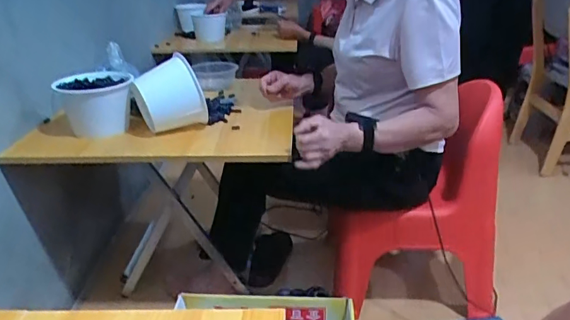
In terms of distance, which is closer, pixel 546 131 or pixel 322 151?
pixel 322 151

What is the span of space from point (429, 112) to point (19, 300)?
2.975 feet

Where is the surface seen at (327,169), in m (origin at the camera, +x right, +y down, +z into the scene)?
(0.094, 0.022, 1.070)

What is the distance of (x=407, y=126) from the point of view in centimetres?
94.6

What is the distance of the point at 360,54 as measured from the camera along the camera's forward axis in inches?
38.63

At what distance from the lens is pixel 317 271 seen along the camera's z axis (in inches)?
62.41

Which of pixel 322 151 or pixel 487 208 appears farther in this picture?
pixel 487 208

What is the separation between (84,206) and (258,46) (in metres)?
0.991

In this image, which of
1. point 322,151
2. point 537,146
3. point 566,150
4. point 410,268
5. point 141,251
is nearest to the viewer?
point 322,151

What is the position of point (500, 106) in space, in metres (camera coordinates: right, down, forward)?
(0.516, -0.129, 1.160)

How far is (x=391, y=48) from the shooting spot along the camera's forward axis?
92.7 cm

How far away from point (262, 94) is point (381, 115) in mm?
325

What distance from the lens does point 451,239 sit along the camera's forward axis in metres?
1.171

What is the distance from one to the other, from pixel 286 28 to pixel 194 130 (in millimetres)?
1034

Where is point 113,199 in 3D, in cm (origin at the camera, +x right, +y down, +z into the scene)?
(-52.7, 12.1, 148.9)

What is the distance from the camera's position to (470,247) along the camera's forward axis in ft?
4.008

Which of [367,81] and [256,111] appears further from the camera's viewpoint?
[256,111]

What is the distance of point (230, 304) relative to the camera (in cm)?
104.4

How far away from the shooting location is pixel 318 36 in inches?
75.01

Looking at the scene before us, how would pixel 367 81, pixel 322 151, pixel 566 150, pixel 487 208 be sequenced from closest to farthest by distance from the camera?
1. pixel 322 151
2. pixel 367 81
3. pixel 487 208
4. pixel 566 150

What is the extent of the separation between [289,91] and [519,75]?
4.530 ft

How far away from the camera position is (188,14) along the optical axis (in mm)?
1943

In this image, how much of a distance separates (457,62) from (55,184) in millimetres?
1088
